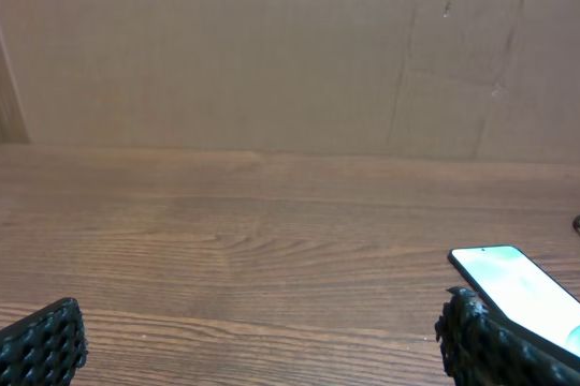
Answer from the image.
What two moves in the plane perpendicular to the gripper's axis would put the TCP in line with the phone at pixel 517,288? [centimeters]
right: 24.6 cm; down: 14.8 cm

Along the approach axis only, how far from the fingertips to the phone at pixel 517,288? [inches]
7.0 in

